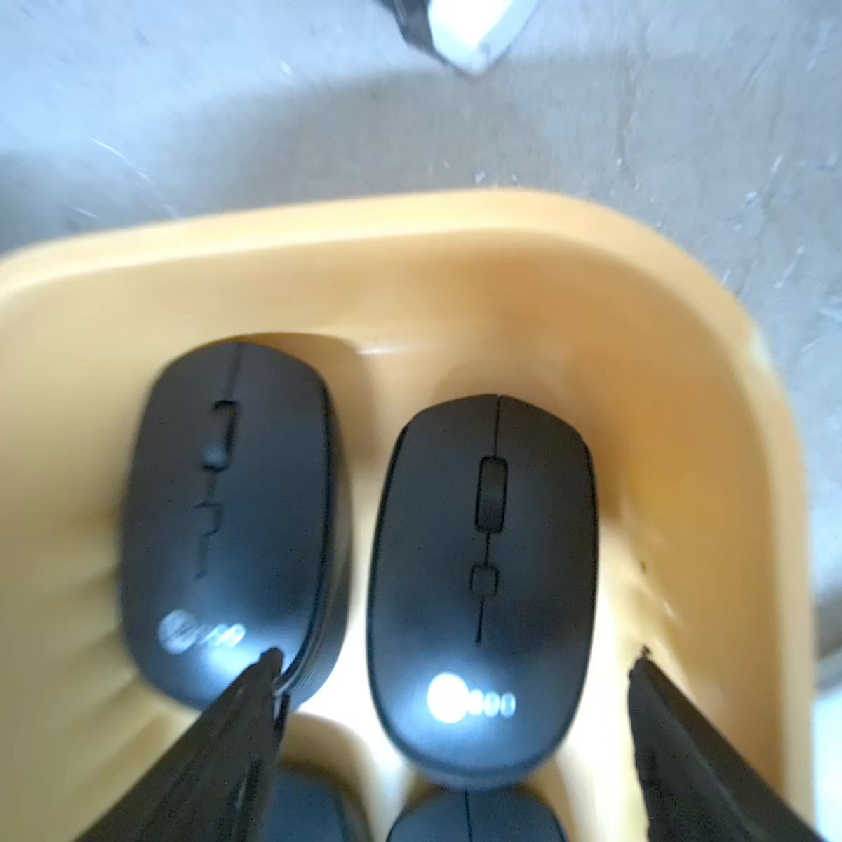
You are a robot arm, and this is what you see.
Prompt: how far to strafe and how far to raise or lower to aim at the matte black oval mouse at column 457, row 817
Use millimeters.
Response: right by 2mm, then down by 61mm

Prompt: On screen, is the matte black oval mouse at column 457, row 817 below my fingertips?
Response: yes

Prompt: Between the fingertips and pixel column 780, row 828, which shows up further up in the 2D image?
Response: the fingertips

